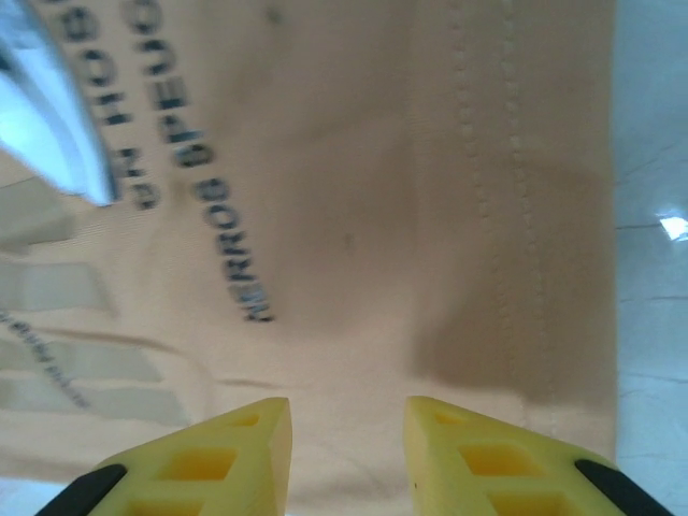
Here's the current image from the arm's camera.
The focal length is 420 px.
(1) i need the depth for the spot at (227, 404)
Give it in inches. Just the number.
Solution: 5.2
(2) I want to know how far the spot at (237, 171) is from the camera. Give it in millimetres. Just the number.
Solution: 92
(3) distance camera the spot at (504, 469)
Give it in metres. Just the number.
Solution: 0.071
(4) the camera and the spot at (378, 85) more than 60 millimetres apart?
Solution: yep
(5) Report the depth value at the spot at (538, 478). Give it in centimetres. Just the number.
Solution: 5.8
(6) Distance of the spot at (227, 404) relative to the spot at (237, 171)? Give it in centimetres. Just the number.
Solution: 7.7
